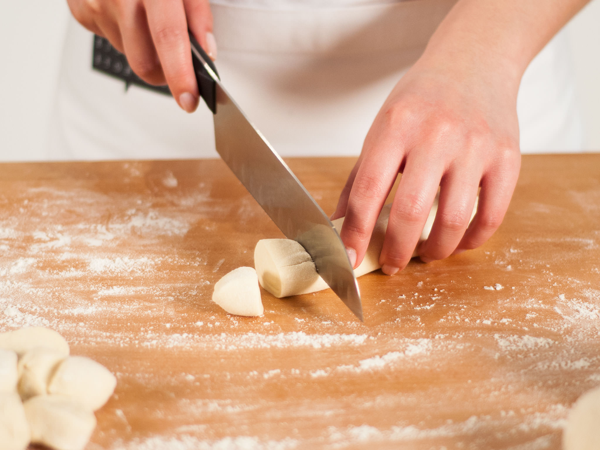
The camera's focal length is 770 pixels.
Can you measure the chef's knife @ (273, 184) to the spot at pixel (332, 114) (m)? Just the number.
Answer: 0.226
Need the camera-distance difference: the spot at pixel (532, 211) minus the spot at pixel (491, 191). (in m) Just the number.
Answer: 0.103
Guess how far the spot at pixel (332, 114) is from the lens. (in m) Just the number.
Answer: 0.733
From the camera's point of view, is the chef's knife more than 0.2 m away? True or false?
Answer: true
